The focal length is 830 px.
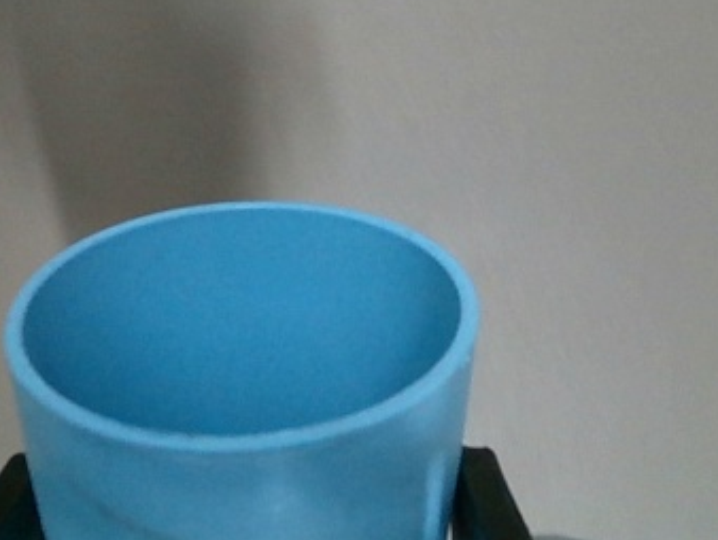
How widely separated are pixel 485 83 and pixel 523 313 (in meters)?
0.083

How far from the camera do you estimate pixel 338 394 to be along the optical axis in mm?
187

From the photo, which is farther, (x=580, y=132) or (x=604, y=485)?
(x=604, y=485)

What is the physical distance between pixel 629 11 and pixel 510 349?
0.407ft

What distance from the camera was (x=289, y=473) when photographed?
11.8cm

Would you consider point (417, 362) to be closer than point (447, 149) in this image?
Yes

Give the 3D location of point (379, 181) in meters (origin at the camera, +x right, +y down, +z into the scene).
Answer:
(0.007, -0.031, 0.282)

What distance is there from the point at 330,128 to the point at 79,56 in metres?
0.086

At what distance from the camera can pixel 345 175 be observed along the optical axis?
0.920ft

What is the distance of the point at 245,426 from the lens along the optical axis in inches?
7.58

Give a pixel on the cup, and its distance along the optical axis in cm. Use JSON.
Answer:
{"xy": [243, 417], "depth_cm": 19.1}

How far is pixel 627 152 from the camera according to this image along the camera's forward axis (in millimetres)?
288

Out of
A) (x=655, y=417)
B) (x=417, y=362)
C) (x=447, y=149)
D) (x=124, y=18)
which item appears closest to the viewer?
(x=417, y=362)

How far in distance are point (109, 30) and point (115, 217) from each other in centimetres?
6.2

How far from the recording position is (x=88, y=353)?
166mm

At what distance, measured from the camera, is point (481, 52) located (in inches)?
10.81

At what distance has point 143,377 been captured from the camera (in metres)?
0.179

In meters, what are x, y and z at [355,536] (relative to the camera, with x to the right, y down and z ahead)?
(-0.001, 0.040, 0.129)
